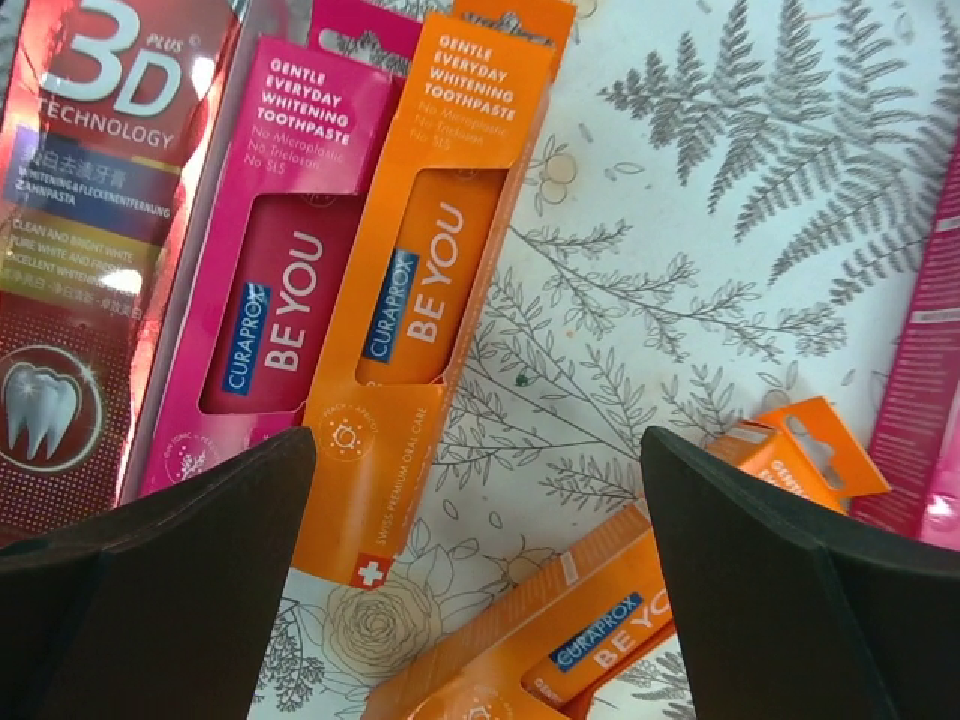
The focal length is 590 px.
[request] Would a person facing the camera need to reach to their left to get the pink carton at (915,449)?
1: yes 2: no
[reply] 1: yes
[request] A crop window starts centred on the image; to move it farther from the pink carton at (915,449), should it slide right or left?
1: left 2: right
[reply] 1: left
